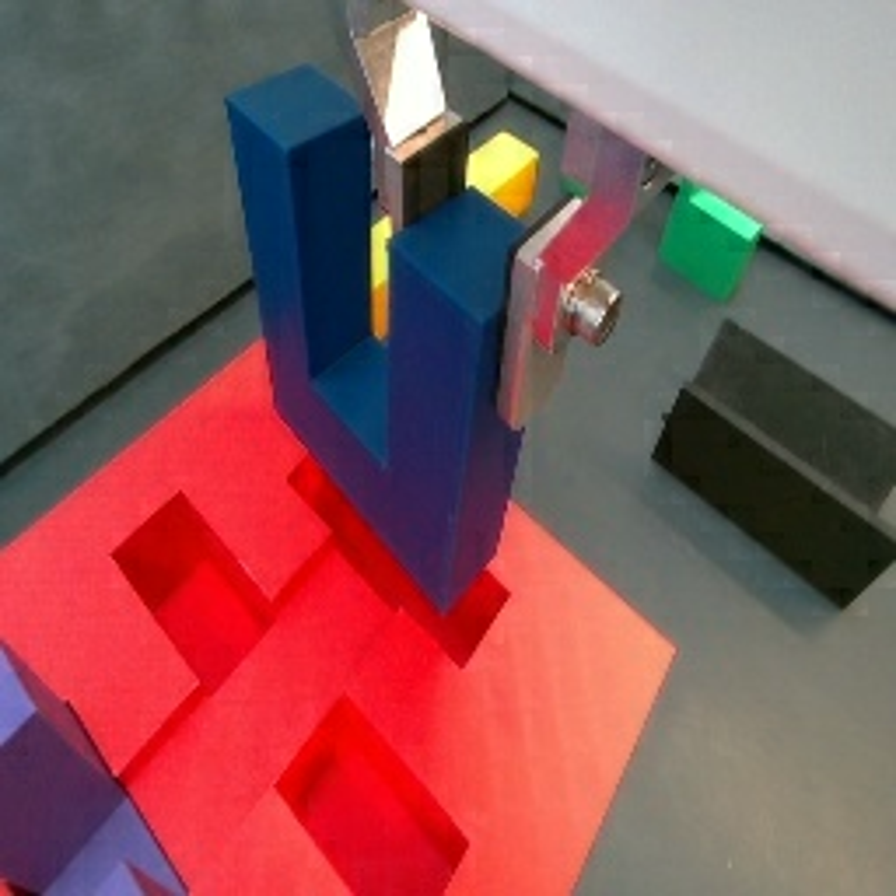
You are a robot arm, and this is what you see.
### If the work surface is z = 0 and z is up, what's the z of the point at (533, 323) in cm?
18.1 centimetres.

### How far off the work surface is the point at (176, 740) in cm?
4.4 centimetres.

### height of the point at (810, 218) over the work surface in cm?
22.6 centimetres.

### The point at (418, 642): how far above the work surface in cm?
5.3 centimetres.

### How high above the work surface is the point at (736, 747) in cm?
0.0 centimetres.

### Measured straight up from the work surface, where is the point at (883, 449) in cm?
2.8 centimetres.

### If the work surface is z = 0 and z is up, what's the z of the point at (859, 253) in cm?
22.5 centimetres.

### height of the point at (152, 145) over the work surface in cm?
7.0 centimetres.

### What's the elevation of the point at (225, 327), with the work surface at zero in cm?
0.0 centimetres.

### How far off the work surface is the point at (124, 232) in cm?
4.8 centimetres.

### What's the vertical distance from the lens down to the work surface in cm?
25.8 centimetres.

